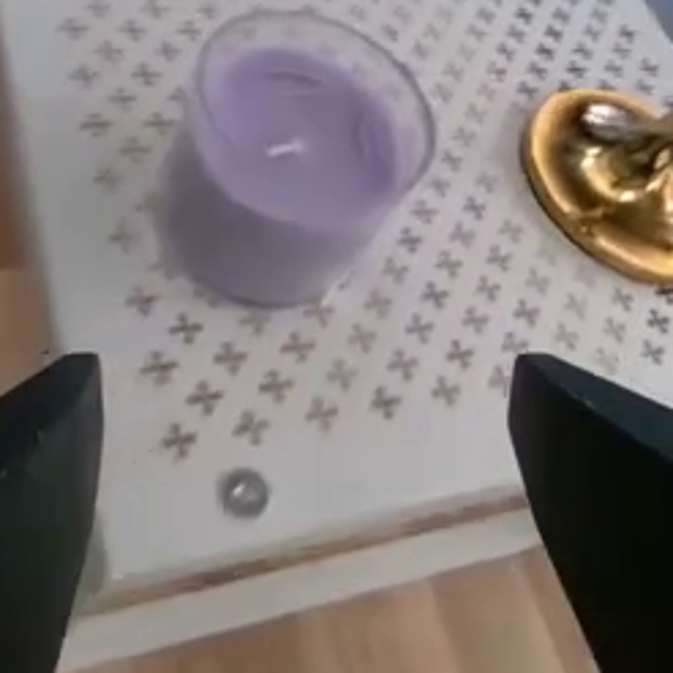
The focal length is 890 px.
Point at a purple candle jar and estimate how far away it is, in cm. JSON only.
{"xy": [306, 143], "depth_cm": 18.5}
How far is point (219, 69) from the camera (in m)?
0.188
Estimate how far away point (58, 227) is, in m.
0.195
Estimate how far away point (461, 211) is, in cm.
23.3
